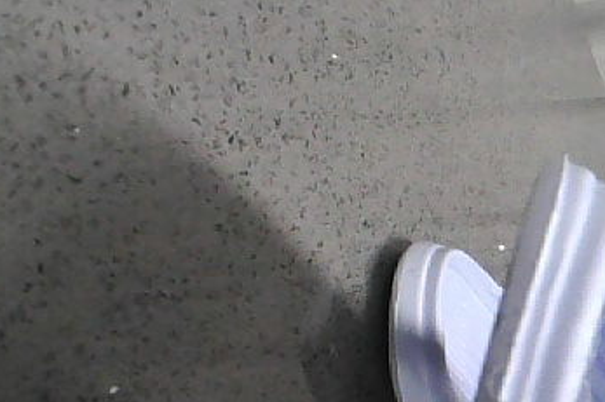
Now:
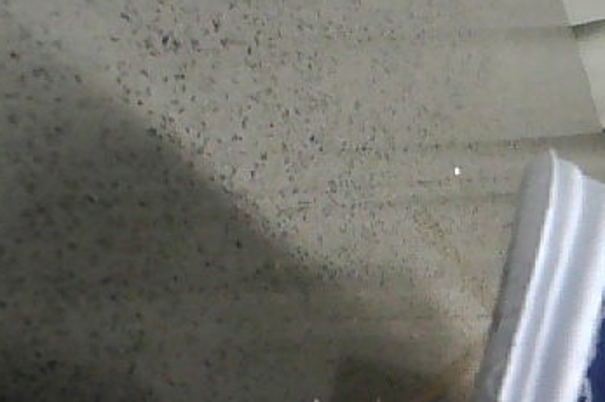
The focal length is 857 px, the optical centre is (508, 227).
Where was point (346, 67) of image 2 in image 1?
[395, 152]
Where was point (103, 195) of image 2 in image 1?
[172, 289]
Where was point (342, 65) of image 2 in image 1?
[392, 150]
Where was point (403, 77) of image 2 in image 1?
[449, 158]
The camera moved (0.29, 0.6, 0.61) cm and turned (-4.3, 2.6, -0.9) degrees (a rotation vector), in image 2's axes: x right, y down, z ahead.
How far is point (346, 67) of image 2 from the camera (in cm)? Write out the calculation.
Match in image 1: (395, 152)
Lens distortion: small
Without the rotation = (395, 152) rotated by (4.3, -2.6, 0.9) degrees = (356, 84)
Parallax in y = 84 − 67 = 17 px
Pixels from centre = 84 − 227 = -143 px
Depth = (focal length × move down − pixels from centre × move ahead) / parallax = (857 × 0.6 − (-143) × 0.61) / 17 = (514.2 − (-87.23)) / 17 = 601.43 / 17 = 35.4 cm
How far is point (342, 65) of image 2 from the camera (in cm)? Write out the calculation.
Match in image 1: (392, 150)
Lens distortion: small
Without the rotation = (392, 150) rotated by (4.3, -2.6, 0.9) degrees = (353, 82)
Parallax in y = 82 − 65 = 17 px
Pixels from centre = 82 − 227 = -145 px
Depth = (focal length × move down − pixels from centre × move ahead) / parallax = (857 × 0.6 − (-145) × 0.61) / 17 = (514.2 − (-88.45)) / 17 = 602.65 / 17 = 35.4 cm
